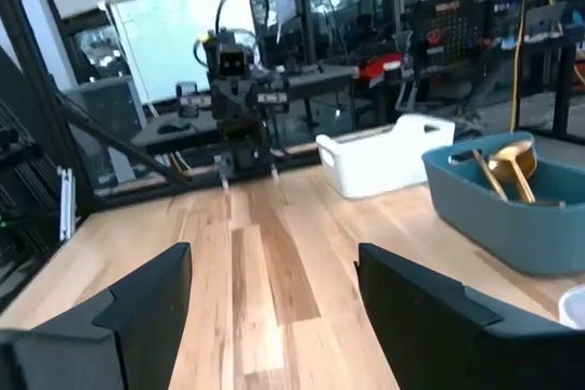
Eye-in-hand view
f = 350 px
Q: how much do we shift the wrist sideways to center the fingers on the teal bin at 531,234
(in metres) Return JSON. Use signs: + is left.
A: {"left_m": -0.236}
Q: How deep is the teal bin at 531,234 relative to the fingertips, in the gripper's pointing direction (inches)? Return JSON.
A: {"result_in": 6.9}
